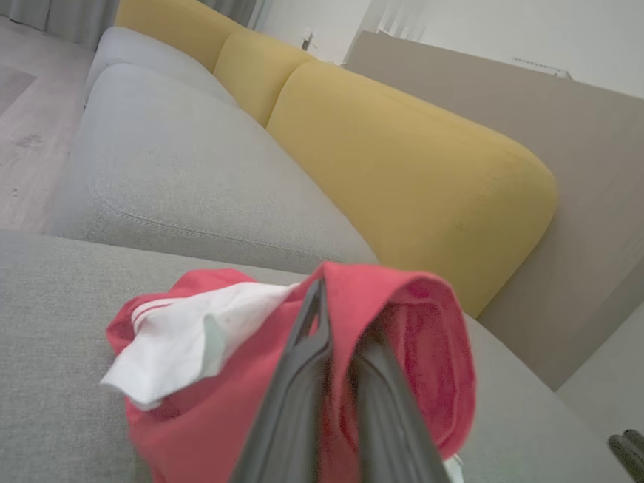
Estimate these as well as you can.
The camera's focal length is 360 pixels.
Q: Depth reading at pixel x=483, y=305? (in centimetres) Number only.
A: 88.9
Q: Depth reading at pixel x=603, y=344? (in centimetres) Number only.
A: 78.1
Q: Depth reading at pixel x=324, y=15? (in centimetres) Number only.
A: 207.3
